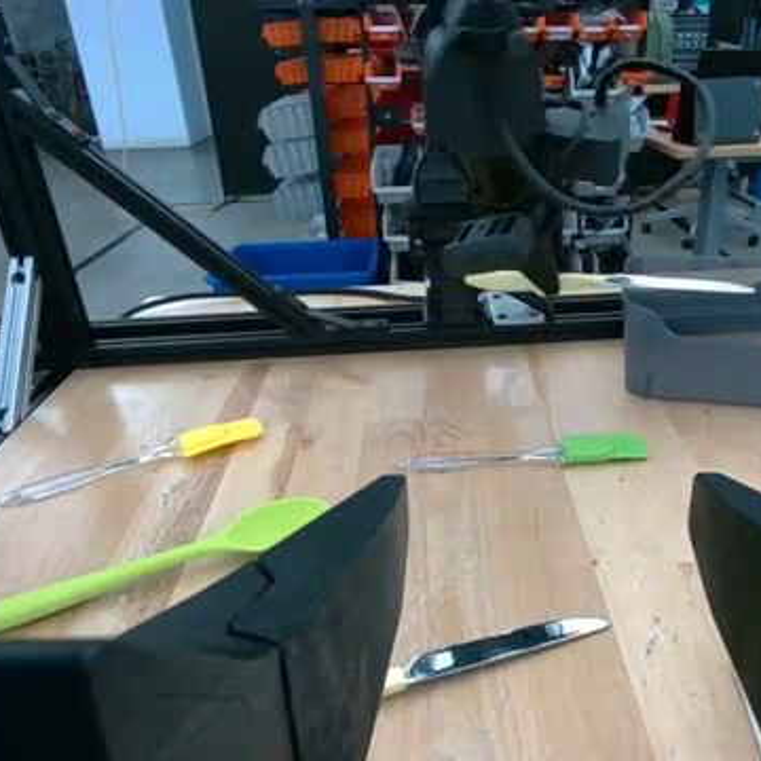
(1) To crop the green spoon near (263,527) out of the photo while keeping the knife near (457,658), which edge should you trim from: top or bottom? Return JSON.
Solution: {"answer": "top"}
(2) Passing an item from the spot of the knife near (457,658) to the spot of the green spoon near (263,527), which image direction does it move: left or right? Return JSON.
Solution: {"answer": "left"}
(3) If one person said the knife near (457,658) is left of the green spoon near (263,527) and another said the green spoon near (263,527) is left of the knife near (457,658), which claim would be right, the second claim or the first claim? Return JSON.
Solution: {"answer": "the second claim"}
